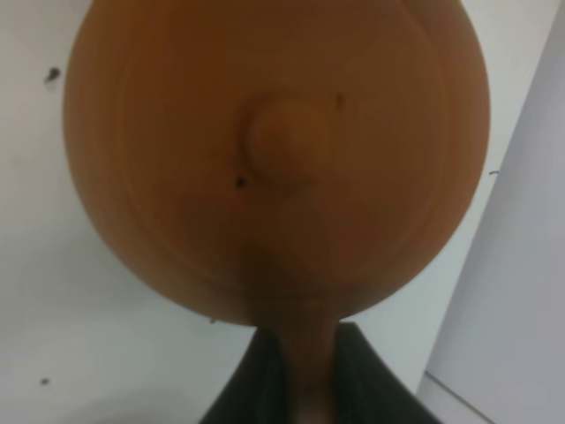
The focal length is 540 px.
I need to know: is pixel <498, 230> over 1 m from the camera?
No.
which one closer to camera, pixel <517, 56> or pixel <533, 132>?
pixel <517, 56>
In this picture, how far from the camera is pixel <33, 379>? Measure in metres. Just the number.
0.19
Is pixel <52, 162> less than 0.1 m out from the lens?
No.
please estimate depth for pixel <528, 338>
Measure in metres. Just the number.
0.44
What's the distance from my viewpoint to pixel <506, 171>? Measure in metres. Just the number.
0.42
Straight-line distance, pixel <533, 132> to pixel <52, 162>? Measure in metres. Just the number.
0.36
